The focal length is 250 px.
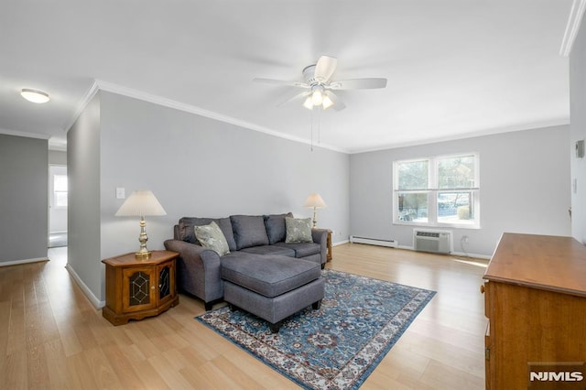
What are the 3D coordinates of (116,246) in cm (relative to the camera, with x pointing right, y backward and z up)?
(-201, -285, -59)

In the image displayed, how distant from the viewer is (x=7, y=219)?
4.53m

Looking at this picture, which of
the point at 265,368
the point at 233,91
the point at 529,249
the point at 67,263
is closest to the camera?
the point at 529,249

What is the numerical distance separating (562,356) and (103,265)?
357 cm

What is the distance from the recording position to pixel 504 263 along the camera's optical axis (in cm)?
116

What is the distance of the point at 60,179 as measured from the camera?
8031 mm

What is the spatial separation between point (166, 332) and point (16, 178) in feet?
16.0

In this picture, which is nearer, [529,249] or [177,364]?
[529,249]

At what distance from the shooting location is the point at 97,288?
9.20 ft

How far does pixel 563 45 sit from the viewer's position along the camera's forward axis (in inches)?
82.7

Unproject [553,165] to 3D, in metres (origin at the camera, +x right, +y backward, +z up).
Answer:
(4.42, -4.24, 0.51)

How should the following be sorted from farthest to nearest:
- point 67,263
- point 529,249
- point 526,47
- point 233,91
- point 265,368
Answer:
point 67,263 → point 233,91 → point 526,47 → point 265,368 → point 529,249

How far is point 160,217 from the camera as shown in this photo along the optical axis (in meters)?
3.19

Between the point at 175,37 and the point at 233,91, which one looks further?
the point at 233,91

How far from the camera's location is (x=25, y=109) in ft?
11.6

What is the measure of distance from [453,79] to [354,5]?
169 cm

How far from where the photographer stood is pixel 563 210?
4148 mm

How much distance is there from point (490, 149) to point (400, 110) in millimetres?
2537

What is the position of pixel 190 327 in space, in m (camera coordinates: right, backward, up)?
(-0.96, -2.35, -1.25)

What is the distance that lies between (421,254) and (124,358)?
17.1 feet

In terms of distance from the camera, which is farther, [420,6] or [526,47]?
[526,47]

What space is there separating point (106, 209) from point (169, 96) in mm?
1542

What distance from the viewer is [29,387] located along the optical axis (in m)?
1.61
